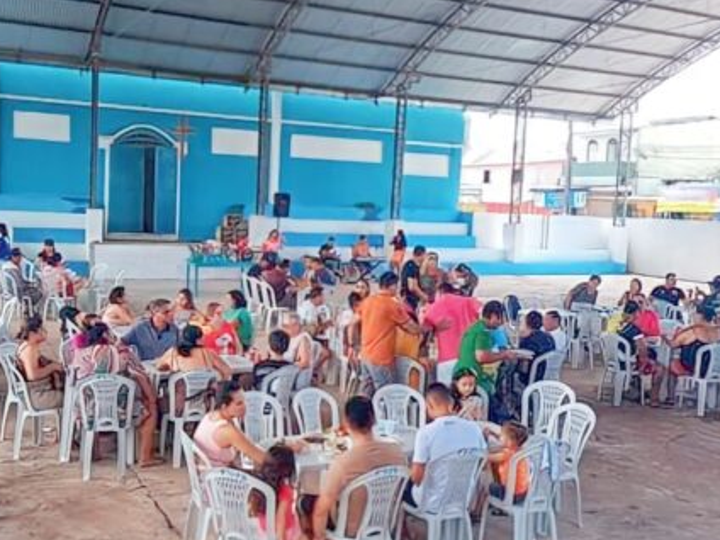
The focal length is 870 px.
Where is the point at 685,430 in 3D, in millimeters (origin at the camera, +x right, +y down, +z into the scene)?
(2821, 1394, 7688)

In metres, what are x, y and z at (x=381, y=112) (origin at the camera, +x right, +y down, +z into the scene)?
(0.53, -3.96, 22.06)

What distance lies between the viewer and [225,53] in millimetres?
18035

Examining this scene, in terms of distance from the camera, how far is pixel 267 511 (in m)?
3.83

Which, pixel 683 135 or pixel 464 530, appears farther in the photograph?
pixel 683 135

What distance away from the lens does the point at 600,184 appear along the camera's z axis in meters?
34.1

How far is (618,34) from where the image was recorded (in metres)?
19.9

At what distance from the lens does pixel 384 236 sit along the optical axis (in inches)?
833

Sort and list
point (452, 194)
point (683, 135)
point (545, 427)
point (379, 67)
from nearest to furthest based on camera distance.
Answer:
1. point (545, 427)
2. point (379, 67)
3. point (452, 194)
4. point (683, 135)

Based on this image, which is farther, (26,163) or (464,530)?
(26,163)

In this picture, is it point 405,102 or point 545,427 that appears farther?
point 405,102

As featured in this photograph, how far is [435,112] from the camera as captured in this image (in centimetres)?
2291

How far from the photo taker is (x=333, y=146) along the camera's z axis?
21496 millimetres

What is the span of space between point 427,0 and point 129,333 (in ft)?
41.0

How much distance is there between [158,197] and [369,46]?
5863 mm

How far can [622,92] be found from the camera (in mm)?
22839

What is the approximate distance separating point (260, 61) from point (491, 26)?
195 inches

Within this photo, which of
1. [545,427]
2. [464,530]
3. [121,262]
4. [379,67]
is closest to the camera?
[464,530]

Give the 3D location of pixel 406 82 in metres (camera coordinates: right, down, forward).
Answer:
(1.07, -4.32, 20.18)

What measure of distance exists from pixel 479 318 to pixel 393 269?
27.2ft

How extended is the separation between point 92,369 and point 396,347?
2251 mm

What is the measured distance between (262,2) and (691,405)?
11484 mm

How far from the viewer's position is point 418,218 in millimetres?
22563
